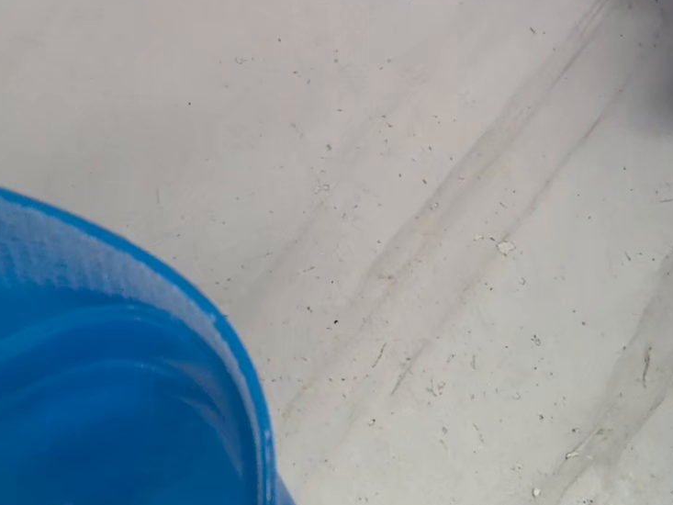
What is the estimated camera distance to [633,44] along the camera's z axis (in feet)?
1.276

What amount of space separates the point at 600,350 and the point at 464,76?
154mm

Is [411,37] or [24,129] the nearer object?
[24,129]

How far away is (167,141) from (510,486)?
0.235 meters

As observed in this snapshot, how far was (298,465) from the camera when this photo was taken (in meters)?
0.303

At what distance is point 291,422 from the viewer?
307 mm

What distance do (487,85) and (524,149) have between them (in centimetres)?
4.0

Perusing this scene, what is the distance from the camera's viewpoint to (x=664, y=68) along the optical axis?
39.0cm

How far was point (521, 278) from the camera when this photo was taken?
347mm

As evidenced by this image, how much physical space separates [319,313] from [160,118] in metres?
0.129

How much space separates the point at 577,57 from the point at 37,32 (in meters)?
0.310

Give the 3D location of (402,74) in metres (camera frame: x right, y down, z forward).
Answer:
(0.035, -0.095, 0.355)

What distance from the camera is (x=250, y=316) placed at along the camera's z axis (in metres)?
0.312

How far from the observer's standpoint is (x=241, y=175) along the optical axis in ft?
1.063

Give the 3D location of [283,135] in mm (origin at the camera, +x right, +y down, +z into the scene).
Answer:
(-30, -60, 333)

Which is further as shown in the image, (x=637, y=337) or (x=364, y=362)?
(x=637, y=337)

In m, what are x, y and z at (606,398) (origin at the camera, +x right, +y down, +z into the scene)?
(0.132, 0.067, 0.344)

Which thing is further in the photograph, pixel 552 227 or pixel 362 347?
pixel 552 227

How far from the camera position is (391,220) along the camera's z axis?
33.7 cm

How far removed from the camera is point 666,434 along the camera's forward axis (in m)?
0.346

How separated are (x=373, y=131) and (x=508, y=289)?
0.344ft
